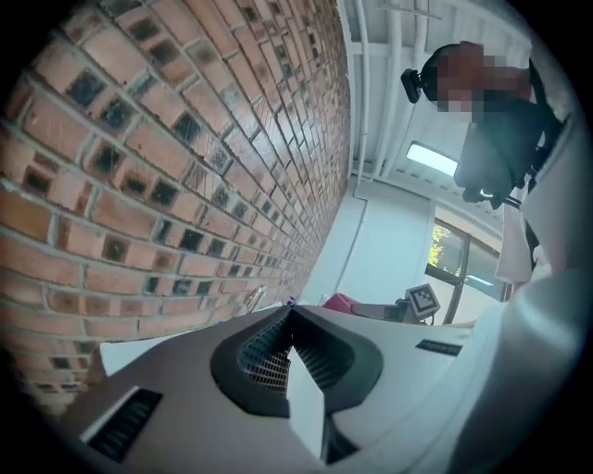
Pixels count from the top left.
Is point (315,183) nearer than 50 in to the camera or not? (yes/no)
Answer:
Yes
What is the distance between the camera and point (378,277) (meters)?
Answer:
1.559 m or so.
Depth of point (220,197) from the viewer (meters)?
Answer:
Its depth is about 0.306 m.
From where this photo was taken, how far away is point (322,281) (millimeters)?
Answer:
1737 mm from the camera.
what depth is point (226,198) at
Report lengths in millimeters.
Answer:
Depth: 321 mm.
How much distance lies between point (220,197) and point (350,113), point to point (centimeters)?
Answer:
It comes to 136.2 cm.
